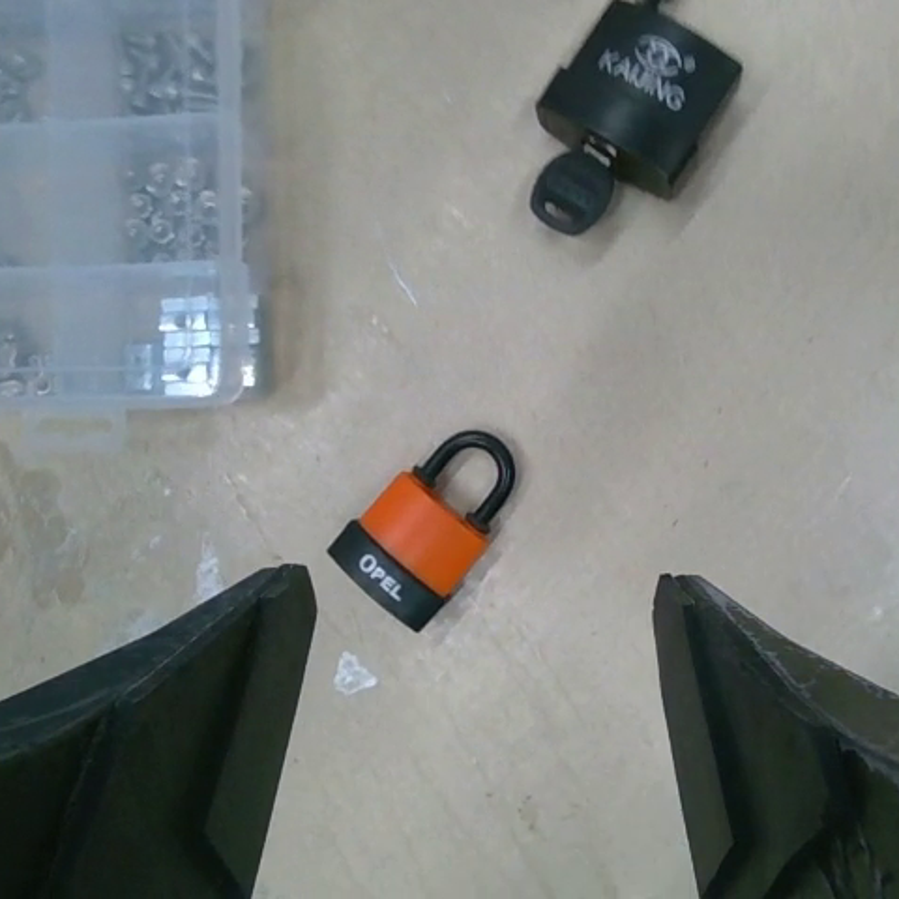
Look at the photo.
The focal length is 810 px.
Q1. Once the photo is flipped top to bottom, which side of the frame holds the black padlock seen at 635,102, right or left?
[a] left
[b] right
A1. b

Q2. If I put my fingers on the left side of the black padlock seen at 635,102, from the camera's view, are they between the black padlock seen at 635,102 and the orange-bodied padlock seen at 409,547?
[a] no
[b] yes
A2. b

